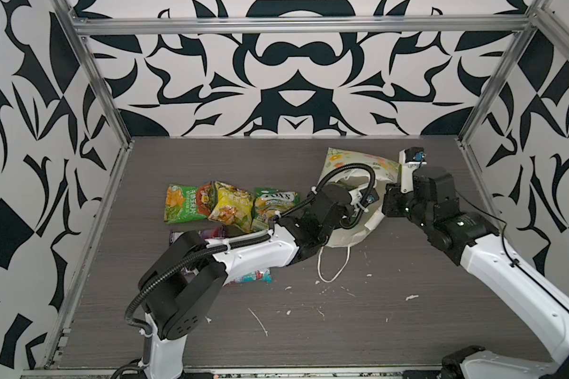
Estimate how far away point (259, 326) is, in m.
0.845
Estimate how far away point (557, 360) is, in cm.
44.0
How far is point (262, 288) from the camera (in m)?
0.903
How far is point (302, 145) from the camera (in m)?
1.253
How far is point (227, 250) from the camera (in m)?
0.522
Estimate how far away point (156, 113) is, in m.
1.197
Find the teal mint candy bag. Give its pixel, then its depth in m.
(266, 276), 0.902 m
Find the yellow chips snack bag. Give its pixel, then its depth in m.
(233, 206), 0.979 m
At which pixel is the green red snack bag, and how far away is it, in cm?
(185, 203), 102.1 cm
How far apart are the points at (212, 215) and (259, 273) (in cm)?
20.0
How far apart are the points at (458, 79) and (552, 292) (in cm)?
80.9
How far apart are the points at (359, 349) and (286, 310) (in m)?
0.185
